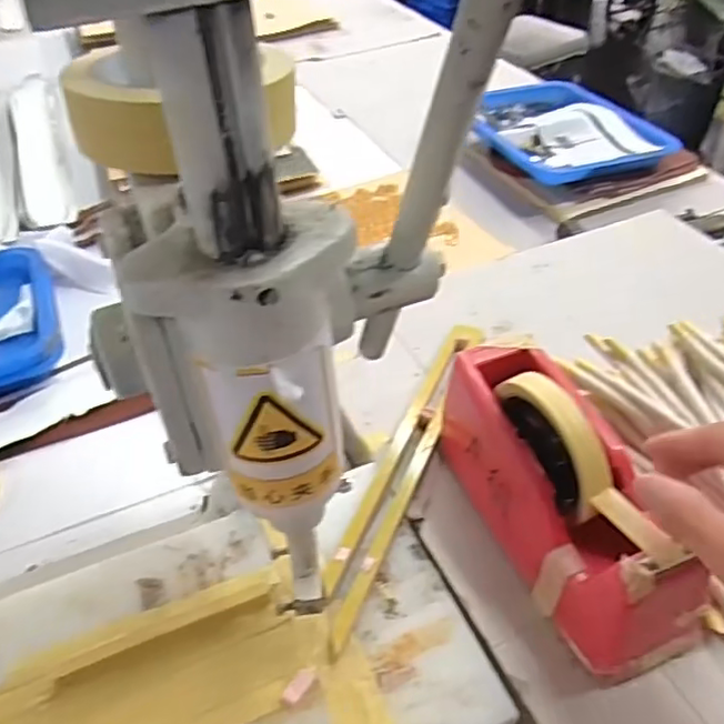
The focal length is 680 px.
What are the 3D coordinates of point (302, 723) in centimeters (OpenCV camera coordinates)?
(-3.3, 20.1, 37.6)

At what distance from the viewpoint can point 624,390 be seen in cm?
48.2

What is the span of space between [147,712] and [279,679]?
0.250 feet

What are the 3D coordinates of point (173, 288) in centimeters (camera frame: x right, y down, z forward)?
(-6.4, -2.5, 22.9)

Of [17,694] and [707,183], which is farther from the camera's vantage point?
[707,183]

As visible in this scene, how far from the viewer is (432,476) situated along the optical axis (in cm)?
49.8

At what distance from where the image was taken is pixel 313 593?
38.1 centimetres

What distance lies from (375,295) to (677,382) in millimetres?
276

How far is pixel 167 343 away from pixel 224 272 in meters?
0.04

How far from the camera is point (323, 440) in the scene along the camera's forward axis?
295mm

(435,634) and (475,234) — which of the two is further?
(475,234)

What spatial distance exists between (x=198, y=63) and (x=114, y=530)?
46.3 cm

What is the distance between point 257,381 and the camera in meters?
0.25

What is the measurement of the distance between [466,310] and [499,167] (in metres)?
0.37

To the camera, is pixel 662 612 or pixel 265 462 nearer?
pixel 265 462

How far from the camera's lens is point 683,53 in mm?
1924

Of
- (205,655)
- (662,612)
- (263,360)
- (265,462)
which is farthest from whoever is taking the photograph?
(205,655)

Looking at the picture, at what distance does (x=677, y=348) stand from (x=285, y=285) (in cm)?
39.3

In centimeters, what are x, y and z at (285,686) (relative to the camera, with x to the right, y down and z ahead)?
(-4.4, 18.8, 39.1)

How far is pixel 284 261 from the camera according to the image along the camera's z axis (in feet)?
0.77

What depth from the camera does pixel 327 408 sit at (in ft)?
0.96

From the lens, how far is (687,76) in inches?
75.30

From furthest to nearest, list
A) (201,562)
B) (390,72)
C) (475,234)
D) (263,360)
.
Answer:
(390,72) → (475,234) → (201,562) → (263,360)
